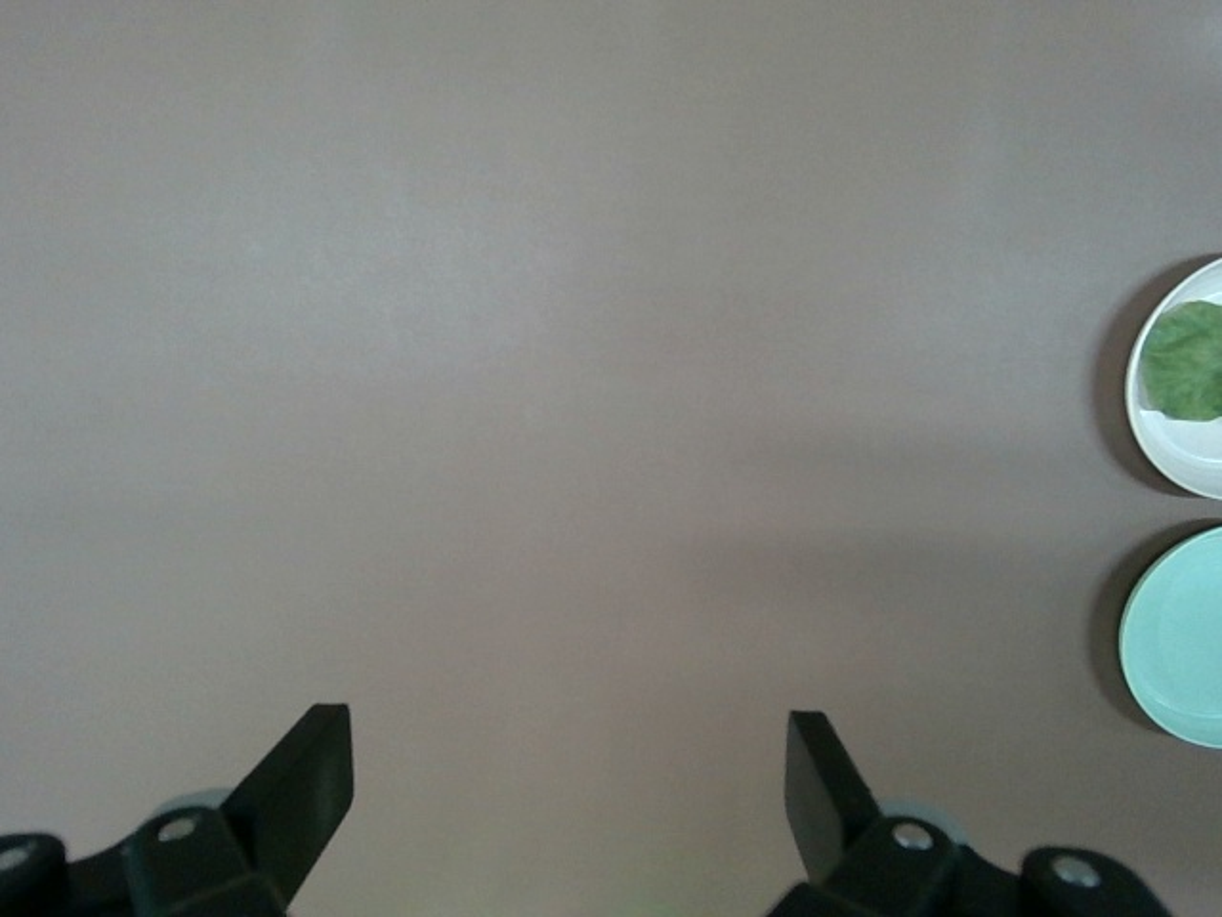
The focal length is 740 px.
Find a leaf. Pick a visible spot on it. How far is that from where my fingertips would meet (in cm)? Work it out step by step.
Where the fingertips would meet: at (570, 746), depth ≈ 16.4 cm
Leaf: at (1188, 363), depth ≈ 58.8 cm
Ahead = object depth − fingertip depth = 58.8 − 16.4 = 42.4 cm
Right of the fingertips ≈ 46.9 cm
Down from the fingertips ≈ -14.5 cm
Straight-line distance = √(ahead² + right² + down²) = √(42.4² + 46.9² + (-14.5)²) = 64.9 cm
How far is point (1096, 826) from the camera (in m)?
0.66
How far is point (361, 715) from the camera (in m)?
0.66
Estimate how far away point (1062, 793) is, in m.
0.66
